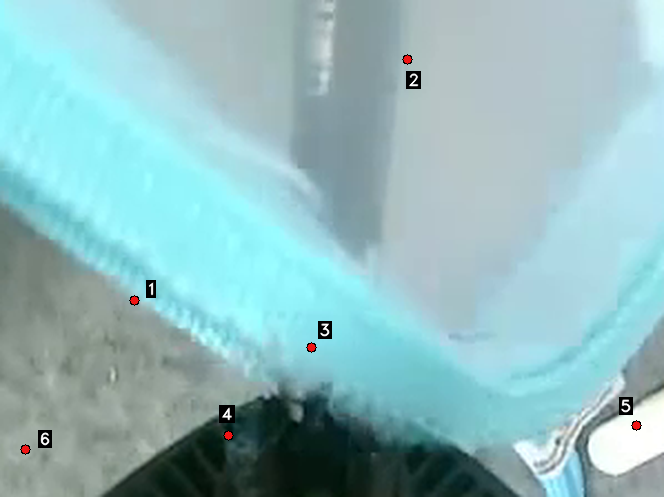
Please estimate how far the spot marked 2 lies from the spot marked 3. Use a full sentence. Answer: Measured point to point, the spot marked 2 and the spot marked 3 are 8.2 cm apart.
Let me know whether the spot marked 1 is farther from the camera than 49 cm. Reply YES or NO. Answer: NO
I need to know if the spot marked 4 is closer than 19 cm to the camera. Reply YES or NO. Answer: YES
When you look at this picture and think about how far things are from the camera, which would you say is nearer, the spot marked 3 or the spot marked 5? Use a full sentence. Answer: The nearer to the camera, of the spot marked 3 and the spot marked 5, is the spot marked 3.
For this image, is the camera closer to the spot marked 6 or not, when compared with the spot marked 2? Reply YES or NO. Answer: NO
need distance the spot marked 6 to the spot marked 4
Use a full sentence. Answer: The distance from the spot marked 6 to the spot marked 4 is 12.7 cm.
